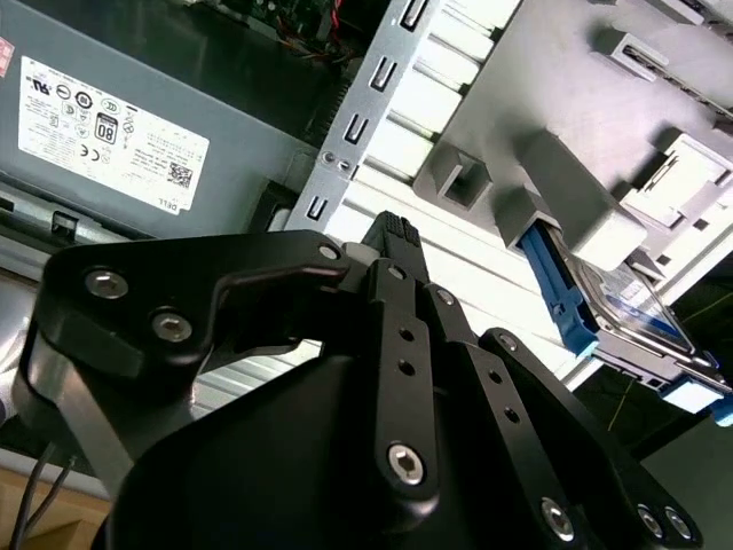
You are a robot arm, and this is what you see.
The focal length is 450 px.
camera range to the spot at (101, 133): 19.3 cm
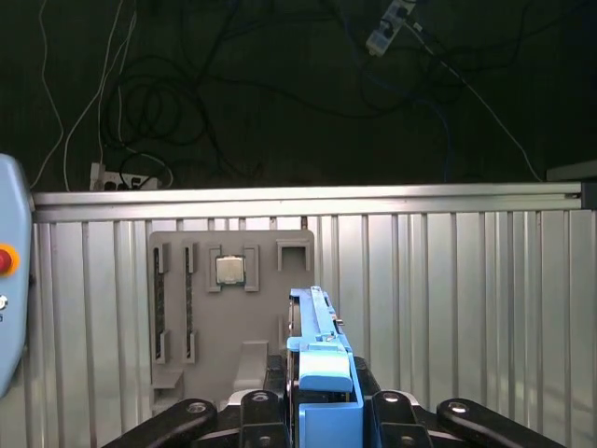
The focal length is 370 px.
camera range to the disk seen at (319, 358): 13.2 cm
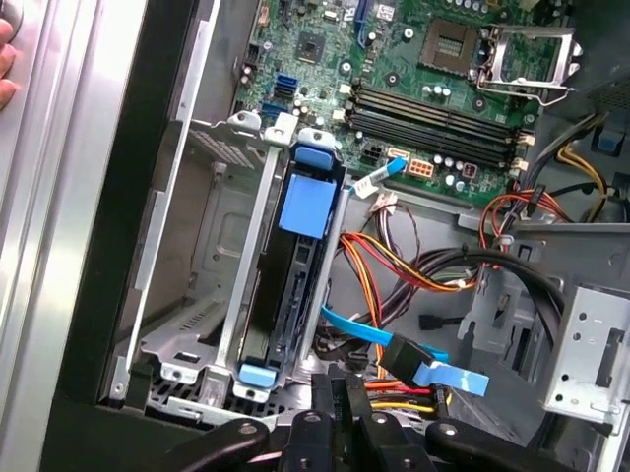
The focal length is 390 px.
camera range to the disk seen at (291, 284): 18.7 cm
